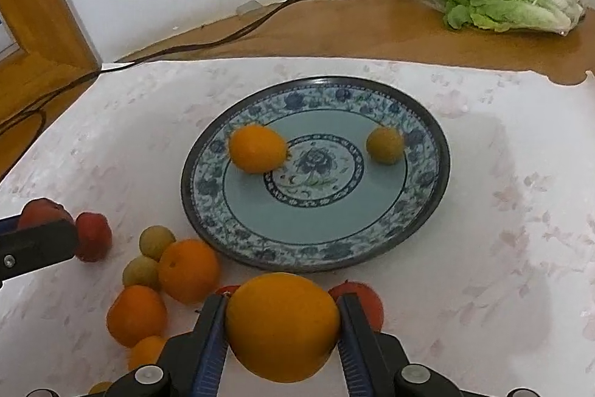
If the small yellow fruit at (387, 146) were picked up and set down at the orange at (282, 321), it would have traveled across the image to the left.
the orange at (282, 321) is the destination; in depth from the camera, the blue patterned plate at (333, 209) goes closer
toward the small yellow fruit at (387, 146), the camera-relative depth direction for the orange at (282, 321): farther
